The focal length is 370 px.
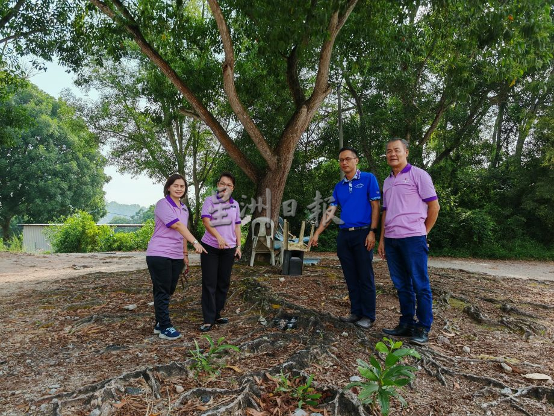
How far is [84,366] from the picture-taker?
285 centimetres

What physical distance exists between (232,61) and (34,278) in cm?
588

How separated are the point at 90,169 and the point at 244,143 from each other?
2124 centimetres

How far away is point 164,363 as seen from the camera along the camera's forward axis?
9.22 feet

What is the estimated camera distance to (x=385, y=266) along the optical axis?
905 centimetres

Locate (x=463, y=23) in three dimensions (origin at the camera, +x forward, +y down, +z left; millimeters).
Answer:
(6547, -3236, -3278)

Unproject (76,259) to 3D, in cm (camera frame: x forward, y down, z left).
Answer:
(1137, 157, 610)

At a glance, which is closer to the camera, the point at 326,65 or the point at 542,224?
the point at 326,65

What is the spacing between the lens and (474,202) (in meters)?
14.7

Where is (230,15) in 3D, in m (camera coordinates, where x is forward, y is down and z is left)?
(7.61, -3.92, 0.94)

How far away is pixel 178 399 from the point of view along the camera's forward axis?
2326mm

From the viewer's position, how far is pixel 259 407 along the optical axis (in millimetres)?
2270

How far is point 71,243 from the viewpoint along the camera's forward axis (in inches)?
646

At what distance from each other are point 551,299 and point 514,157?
10.5 m

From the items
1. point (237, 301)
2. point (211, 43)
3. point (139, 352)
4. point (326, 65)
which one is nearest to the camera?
point (139, 352)

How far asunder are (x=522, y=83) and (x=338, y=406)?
1428 cm

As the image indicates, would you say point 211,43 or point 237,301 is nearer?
point 237,301

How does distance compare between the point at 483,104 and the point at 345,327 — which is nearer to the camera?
the point at 345,327

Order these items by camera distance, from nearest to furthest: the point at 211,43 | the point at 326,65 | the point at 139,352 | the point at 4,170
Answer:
the point at 139,352, the point at 326,65, the point at 211,43, the point at 4,170

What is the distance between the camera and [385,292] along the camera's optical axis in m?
5.54

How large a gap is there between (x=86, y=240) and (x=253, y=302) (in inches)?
569

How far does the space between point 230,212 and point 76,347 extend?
1.83 metres

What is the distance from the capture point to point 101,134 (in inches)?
627
